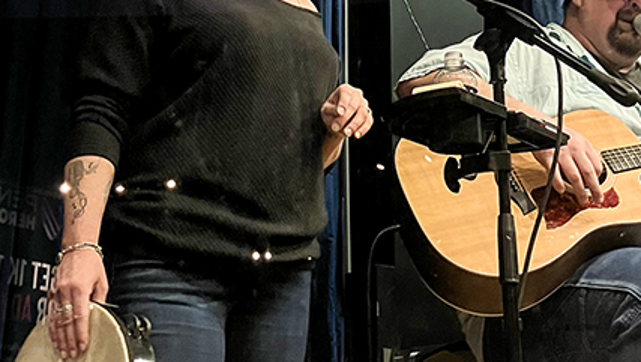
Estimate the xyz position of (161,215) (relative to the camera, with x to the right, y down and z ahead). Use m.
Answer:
(-0.20, 0.04, 1.29)

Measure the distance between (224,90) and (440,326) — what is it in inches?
19.0

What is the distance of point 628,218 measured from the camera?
1525 millimetres

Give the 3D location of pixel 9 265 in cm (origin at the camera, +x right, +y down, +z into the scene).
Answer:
(-36, 10, 120)

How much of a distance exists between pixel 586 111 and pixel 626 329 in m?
0.36

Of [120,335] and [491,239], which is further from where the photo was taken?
[491,239]

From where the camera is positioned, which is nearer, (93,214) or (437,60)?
(93,214)

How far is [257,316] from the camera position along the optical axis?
132cm

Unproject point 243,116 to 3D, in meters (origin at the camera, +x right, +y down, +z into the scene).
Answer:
(-0.10, -0.09, 1.35)

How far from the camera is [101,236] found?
48.7 inches

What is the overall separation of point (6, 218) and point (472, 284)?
66 centimetres

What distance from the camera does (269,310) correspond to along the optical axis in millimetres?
1333

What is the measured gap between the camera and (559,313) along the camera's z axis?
4.89ft

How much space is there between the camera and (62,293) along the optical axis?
1196mm

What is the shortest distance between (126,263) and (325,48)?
0.45 meters

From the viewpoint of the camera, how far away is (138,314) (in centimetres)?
123

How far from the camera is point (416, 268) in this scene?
1500mm

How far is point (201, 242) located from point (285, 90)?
249 mm

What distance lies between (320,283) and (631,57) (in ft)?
2.34

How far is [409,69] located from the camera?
1574 millimetres
